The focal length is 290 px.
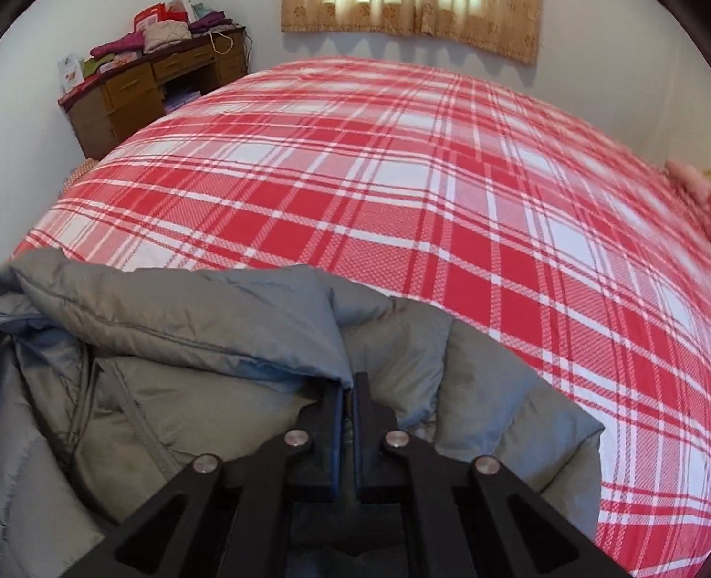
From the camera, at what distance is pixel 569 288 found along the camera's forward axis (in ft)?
0.571

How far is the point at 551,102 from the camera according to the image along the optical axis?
46.46 inches

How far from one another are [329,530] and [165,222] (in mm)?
253

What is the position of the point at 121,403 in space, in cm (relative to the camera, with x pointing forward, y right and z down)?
(9.8, -11.1, 5.2)

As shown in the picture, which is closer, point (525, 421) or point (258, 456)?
point (258, 456)

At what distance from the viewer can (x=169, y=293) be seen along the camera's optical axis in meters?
0.114

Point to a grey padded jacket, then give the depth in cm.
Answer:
[177, 373], 10.4 cm

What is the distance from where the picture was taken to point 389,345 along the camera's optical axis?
0.389ft

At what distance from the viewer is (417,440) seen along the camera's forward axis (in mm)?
74

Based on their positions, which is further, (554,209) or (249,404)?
(554,209)

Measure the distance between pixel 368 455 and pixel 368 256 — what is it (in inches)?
5.28

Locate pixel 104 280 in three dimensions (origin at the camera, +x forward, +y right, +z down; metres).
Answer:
(0.115, -0.136, -0.007)

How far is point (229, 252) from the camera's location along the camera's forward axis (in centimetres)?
19.2

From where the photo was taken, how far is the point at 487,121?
1.266 feet

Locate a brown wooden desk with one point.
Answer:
(130,97)

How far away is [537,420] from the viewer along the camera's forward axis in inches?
3.74

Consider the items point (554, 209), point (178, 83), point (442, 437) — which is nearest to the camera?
point (442, 437)

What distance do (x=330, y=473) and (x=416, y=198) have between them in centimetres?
20.7

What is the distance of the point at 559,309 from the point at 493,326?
0.061m
